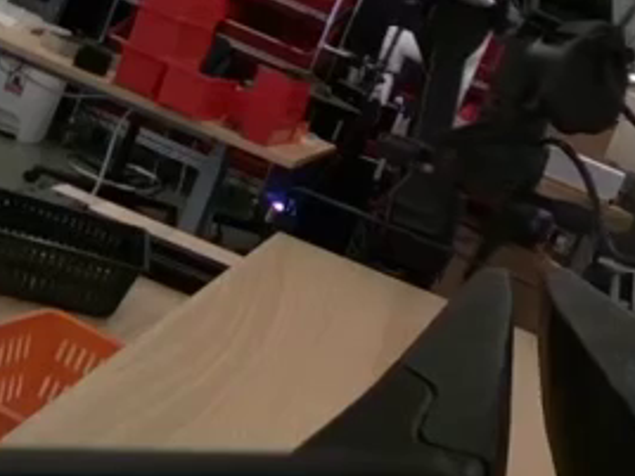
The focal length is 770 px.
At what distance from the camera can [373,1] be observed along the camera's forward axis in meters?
3.605

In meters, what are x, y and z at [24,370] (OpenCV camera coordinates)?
(-0.170, 0.077, 0.502)

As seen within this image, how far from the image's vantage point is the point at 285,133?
2.508 m

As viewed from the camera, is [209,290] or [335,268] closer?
[209,290]

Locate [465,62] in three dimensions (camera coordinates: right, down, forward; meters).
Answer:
(0.157, -0.186, 0.791)

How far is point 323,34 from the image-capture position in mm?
3579

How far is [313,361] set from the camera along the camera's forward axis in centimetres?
35.6

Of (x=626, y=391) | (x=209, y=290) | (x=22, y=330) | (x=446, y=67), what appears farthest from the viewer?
(x=446, y=67)

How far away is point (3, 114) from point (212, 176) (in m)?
1.803

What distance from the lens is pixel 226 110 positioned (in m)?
2.398

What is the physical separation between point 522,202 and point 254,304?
0.889ft

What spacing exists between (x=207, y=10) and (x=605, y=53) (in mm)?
1971

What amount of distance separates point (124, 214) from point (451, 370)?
0.911 metres

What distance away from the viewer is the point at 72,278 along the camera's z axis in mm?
683

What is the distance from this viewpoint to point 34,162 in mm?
3936

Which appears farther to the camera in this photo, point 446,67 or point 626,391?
point 446,67

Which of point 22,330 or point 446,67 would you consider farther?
point 446,67

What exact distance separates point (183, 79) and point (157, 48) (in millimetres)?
119

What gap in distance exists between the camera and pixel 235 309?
38.3 cm

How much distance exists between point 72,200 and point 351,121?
230.9 cm

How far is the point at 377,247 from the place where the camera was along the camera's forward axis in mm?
704

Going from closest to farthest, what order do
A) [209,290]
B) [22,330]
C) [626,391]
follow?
[626,391], [209,290], [22,330]

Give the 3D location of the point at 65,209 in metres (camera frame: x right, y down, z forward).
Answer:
(-0.242, -0.030, 0.811)
